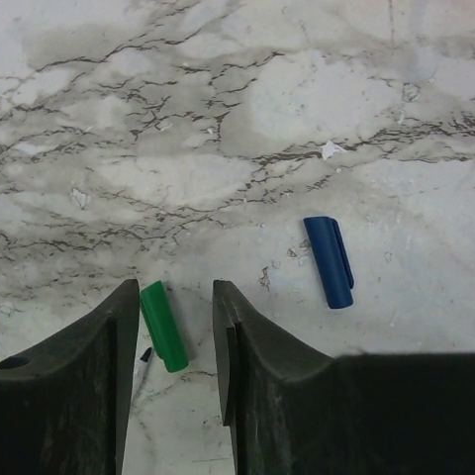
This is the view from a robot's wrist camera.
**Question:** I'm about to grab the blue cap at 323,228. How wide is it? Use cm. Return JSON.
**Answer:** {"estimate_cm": 1.4}

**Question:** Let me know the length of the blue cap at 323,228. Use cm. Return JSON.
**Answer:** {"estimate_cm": 4.0}

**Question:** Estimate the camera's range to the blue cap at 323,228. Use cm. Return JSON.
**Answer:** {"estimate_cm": 16.9}

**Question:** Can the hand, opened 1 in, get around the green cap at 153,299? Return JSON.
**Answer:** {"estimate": true}

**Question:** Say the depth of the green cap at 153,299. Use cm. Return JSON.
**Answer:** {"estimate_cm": 17.9}

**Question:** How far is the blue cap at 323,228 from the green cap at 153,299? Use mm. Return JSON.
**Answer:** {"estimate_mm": 82}

